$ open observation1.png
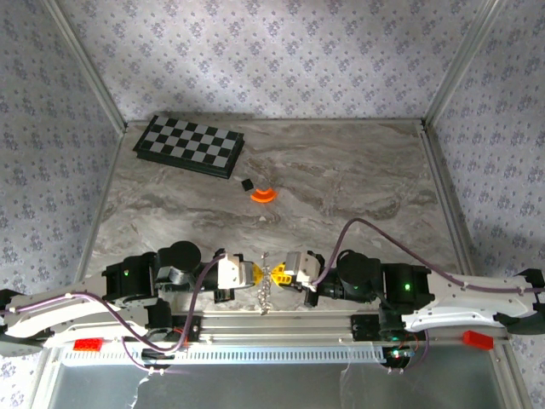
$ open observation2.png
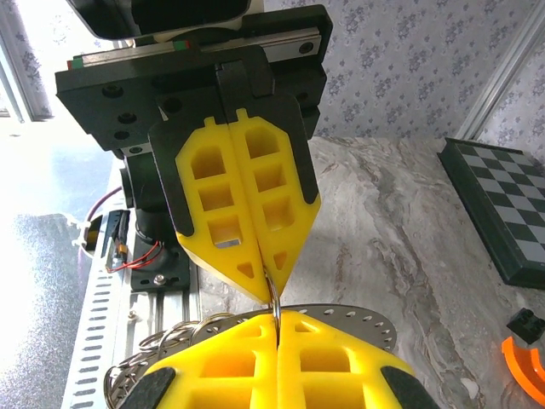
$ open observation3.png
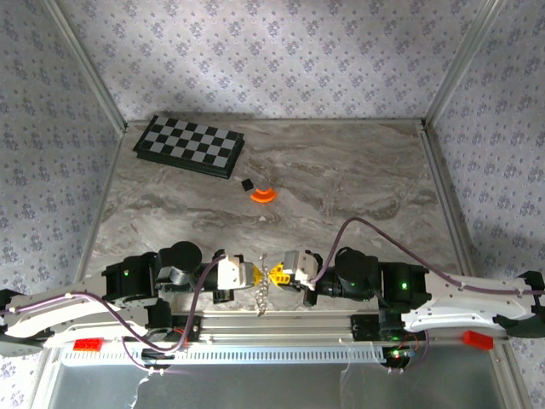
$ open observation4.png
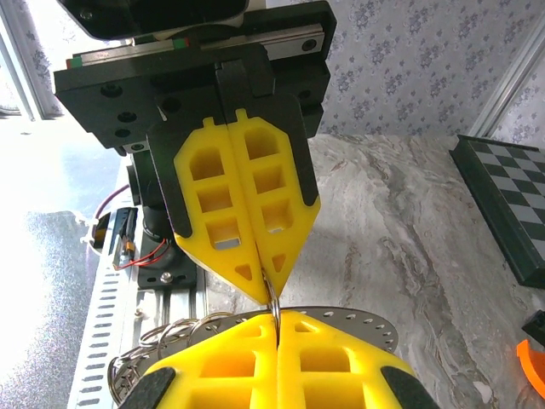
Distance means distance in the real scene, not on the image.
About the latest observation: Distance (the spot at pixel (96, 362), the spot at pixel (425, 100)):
31.9 in
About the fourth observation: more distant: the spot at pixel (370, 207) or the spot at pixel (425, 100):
the spot at pixel (425, 100)
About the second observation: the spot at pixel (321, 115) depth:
30.1 in
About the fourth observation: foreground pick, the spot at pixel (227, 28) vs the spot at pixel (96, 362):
the spot at pixel (227, 28)
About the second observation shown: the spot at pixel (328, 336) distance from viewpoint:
3.0 in
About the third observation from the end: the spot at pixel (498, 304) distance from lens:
18.3 in
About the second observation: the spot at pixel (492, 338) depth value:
16.6 in
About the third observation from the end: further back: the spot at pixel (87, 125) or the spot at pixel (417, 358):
the spot at pixel (417, 358)
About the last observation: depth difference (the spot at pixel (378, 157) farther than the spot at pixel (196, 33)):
22.1 in
